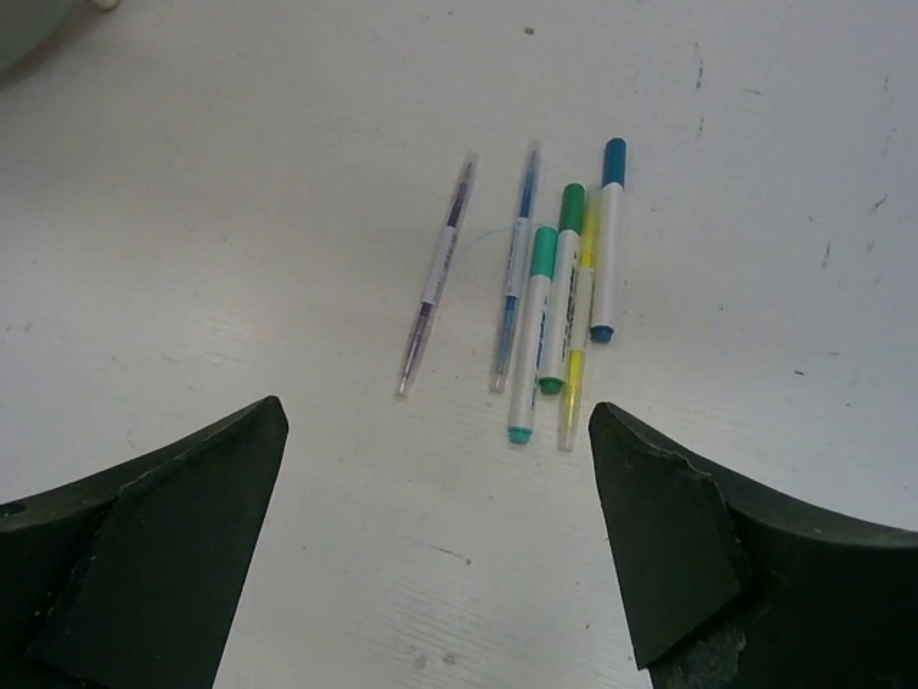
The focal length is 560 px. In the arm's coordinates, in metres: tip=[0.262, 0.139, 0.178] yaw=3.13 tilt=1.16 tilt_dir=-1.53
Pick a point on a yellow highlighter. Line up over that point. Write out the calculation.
Yellow highlighter: pixel (571, 398)
Where the gripper would land: (486, 463)
Error right in the picture ~ 0.047 m
Error up in the picture ~ 0.034 m
Picture right, in the arm's axes = (cos(yaw), sin(yaw)) = (cos(3.13), sin(3.13)) = (-1.000, 0.012)
Picture up, in the arm's axes = (-sin(yaw), cos(yaw)) = (-0.012, -1.000)
Move = error right * picture right + error up * picture up = 0.047 * (-1.000, 0.012) + 0.034 * (-0.012, -1.000) = (-0.047, -0.033) m
Goal = tip + move = (0.262, 0.139) + (-0.047, -0.033) = (0.215, 0.106) m
Distance to move = sqrt((-0.047)**2 + (-0.033)**2) = 0.057 m
Lined up to begin with (within 0.02 m)? 0.057 >= 0.02, so no
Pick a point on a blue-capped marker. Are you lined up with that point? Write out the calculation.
Blue-capped marker: pixel (617, 150)
Where the gripper would land: (486, 463)
Error right in the picture ~ 0.080 m
Error up in the picture ~ 0.180 m
Picture right, in the arm's axes = (cos(yaw), sin(yaw)) = (cos(3.13), sin(3.13)) = (-1.000, 0.012)
Picture up, in the arm's axes = (-sin(yaw), cos(yaw)) = (-0.012, -1.000)
Move = error right * picture right + error up * picture up = 0.080 * (-1.000, 0.012) + 0.180 * (-0.012, -1.000) = (-0.082, -0.179) m
Goal = tip + move = (0.262, 0.139) + (-0.082, -0.179) = (0.180, -0.040) m
Distance to move = sqrt((-0.082)**2 + (-0.179)**2) = 0.197 m
Lined up (within 0.02 m)? 0.197 >= 0.02, so no
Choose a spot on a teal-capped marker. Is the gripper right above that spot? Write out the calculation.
Teal-capped marker: pixel (547, 237)
Where the gripper would land: (486, 463)
Error right in the picture ~ 0.037 m
Error up in the picture ~ 0.126 m
Picture right, in the arm's axes = (cos(yaw), sin(yaw)) = (cos(3.13), sin(3.13)) = (-1.000, 0.012)
Picture up, in the arm's axes = (-sin(yaw), cos(yaw)) = (-0.012, -1.000)
Move = error right * picture right + error up * picture up = 0.037 * (-1.000, 0.012) + 0.126 * (-0.012, -1.000) = (-0.039, -0.126) m
Goal = tip + move = (0.262, 0.139) + (-0.039, -0.126) = (0.223, 0.013) m
Distance to move = sqrt((-0.039)**2 + (-0.126)**2) = 0.132 m
Lined up (within 0.02 m)? 0.132 >= 0.02, so no
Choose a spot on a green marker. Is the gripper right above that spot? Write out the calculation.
Green marker: pixel (552, 372)
Where the gripper would land: (486, 463)
Error right in the picture ~ 0.036 m
Error up in the picture ~ 0.046 m
Picture right, in the arm's axes = (cos(yaw), sin(yaw)) = (cos(3.13), sin(3.13)) = (-1.000, 0.012)
Picture up, in the arm's axes = (-sin(yaw), cos(yaw)) = (-0.012, -1.000)
Move = error right * picture right + error up * picture up = 0.036 * (-1.000, 0.012) + 0.046 * (-0.012, -1.000) = (-0.037, -0.046) m
Goal = tip + move = (0.262, 0.139) + (-0.037, -0.046) = (0.225, 0.093) m
Distance to move = sqrt((-0.037)**2 + (-0.046)**2) = 0.059 m
Lined up (within 0.02 m)? 0.059 >= 0.02, so no
